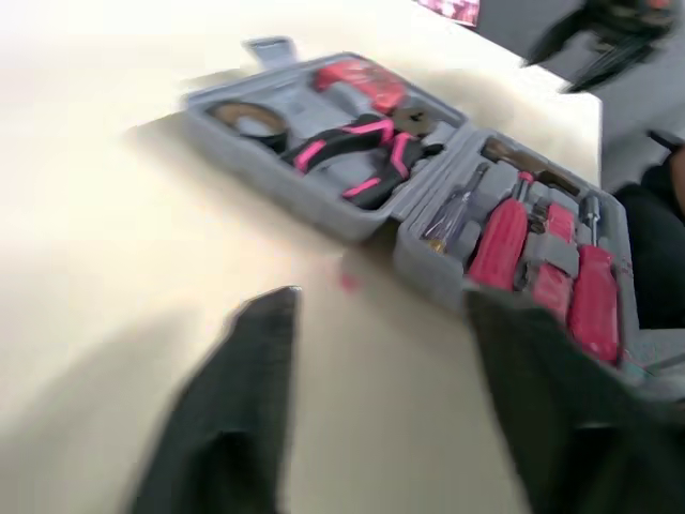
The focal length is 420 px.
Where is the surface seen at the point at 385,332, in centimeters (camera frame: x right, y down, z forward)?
(1.7, 3.1, 17.6)

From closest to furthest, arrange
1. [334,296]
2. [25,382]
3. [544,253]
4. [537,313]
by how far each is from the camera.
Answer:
1. [537,313]
2. [25,382]
3. [334,296]
4. [544,253]

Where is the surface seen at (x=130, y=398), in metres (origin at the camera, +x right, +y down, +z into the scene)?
(-0.065, 0.042, 0.126)

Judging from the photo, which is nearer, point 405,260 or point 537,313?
point 537,313

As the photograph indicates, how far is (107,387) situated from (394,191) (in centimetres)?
15.6

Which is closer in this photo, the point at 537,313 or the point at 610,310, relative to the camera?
the point at 537,313

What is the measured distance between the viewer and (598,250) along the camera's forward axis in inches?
9.46

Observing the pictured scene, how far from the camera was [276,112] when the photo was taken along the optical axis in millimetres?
237

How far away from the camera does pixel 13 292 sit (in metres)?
0.137

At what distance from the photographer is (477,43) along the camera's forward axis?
601mm

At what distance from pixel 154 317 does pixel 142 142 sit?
106 millimetres

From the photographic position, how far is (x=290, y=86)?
280 millimetres

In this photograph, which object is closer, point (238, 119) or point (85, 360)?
point (85, 360)

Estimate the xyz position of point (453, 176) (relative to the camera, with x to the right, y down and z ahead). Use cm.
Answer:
(6.6, -5.1, 25.7)

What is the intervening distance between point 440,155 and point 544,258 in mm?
89

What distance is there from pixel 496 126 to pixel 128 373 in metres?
0.366

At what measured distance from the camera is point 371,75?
0.316 metres

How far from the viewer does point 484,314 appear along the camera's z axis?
0.300ft

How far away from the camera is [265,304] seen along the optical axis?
0.090 meters

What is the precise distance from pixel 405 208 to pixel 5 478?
174 millimetres

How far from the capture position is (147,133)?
0.704 feet

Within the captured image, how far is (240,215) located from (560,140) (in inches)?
14.20

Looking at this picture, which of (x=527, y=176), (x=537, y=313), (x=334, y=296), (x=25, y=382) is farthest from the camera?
(x=527, y=176)
